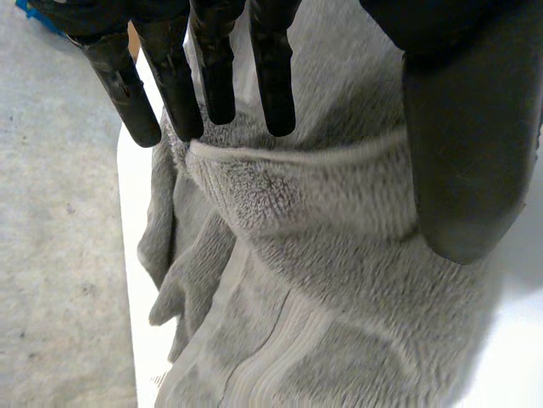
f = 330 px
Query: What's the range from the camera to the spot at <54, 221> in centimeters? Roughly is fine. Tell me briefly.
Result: The spot at <54, 221> sits 71 centimeters from the camera.
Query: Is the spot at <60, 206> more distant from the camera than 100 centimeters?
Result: No.
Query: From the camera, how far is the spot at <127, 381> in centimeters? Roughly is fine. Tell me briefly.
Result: The z-distance from the camera to the spot at <127, 381> is 57 centimeters.
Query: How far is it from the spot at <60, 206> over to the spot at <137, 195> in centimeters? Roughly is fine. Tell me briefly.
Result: The 3D distance between the spot at <60, 206> and the spot at <137, 195> comes to 22 centimeters.
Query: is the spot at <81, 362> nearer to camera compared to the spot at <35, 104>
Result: Yes.
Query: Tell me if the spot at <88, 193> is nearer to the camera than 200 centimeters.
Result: Yes.
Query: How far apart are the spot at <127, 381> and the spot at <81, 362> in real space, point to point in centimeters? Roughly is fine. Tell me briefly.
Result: Taking depth into account, the spot at <127, 381> and the spot at <81, 362> are 8 centimeters apart.
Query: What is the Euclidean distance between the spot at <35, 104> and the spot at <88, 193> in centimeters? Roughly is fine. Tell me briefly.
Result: Between the spot at <35, 104> and the spot at <88, 193>, the distance is 35 centimeters.
